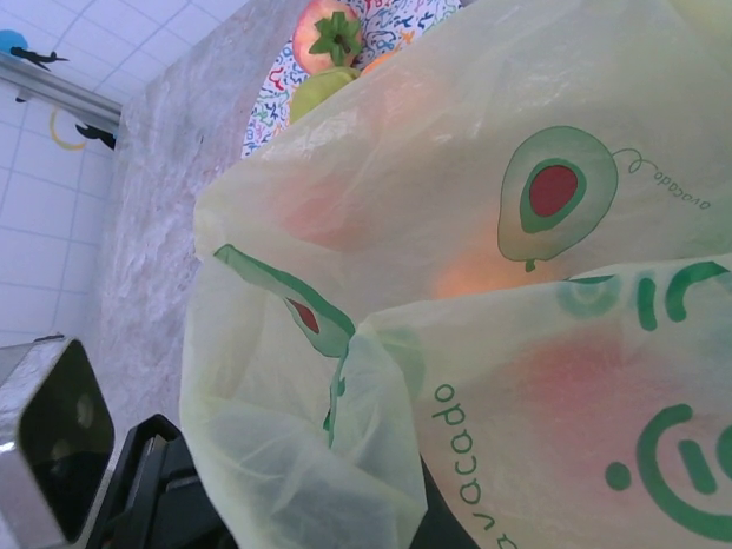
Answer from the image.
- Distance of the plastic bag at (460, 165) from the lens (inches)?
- 8.7 inches
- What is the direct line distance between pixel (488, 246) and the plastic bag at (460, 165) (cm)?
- 4.3 centimeters
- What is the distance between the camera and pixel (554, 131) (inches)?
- 8.2 inches
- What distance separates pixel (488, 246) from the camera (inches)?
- 9.0 inches
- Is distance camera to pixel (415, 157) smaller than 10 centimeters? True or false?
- false
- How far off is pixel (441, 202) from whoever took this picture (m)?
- 0.229 meters
